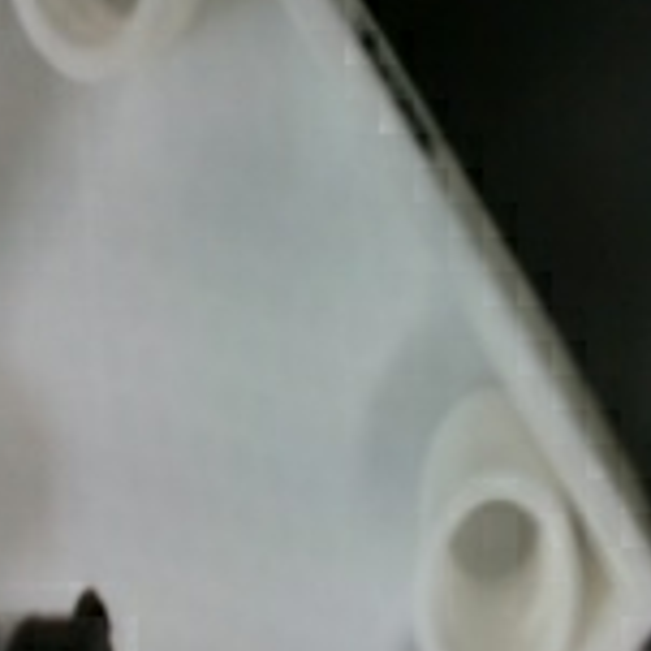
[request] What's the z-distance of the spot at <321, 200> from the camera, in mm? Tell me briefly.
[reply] From the viewpoint of this photo, the spot at <321, 200> is 163 millimetres away.
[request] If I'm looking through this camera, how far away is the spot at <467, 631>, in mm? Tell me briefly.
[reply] The distance from the camera to the spot at <467, 631> is 159 millimetres.
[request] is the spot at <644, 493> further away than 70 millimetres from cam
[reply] yes
